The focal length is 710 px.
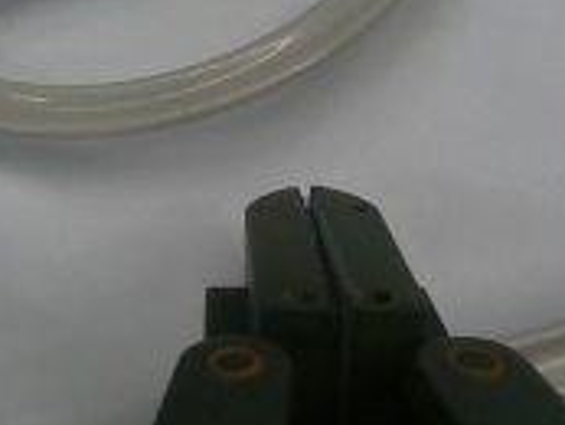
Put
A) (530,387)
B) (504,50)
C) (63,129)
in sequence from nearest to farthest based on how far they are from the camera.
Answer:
1. (530,387)
2. (63,129)
3. (504,50)

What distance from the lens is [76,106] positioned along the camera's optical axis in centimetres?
11.9

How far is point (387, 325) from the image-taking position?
7.7cm

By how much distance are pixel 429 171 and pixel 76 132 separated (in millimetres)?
65

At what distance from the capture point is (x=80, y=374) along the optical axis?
0.13m

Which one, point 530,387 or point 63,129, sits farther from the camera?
point 63,129

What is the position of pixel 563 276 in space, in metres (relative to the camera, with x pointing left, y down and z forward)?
(-0.051, 0.012, 0.132)

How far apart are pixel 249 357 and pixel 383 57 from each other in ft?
0.27

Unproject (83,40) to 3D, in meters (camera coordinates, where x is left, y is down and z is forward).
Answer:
(0.040, -0.034, 0.139)

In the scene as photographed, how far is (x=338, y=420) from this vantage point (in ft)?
0.26

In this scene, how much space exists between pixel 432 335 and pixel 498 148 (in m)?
0.07

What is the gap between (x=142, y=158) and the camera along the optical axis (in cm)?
13.5

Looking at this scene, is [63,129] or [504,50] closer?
[63,129]

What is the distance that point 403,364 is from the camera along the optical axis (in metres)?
0.08

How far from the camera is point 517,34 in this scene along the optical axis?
0.460 ft

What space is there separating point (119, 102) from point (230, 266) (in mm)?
36

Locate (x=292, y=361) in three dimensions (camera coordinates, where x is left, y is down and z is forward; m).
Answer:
(-0.001, 0.016, 0.078)

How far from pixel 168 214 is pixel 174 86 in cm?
2.6

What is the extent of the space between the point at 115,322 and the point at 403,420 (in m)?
0.07

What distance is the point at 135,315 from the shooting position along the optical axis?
0.13 meters

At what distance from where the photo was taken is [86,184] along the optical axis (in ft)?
0.44

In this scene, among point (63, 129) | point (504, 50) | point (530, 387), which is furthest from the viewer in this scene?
point (504, 50)

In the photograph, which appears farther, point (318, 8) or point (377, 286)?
point (318, 8)
